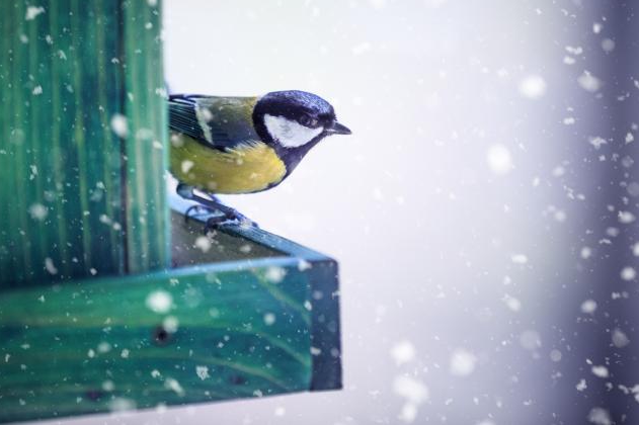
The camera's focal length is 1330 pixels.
how wide would u say the great tit bird is
Answer:
The breadth of the great tit bird is about 1.7 inches.
How far away does the great tit bird sit from the point where this was shot?
Answer:
Seen from the camera, the great tit bird lies at a depth of 17.8 inches.
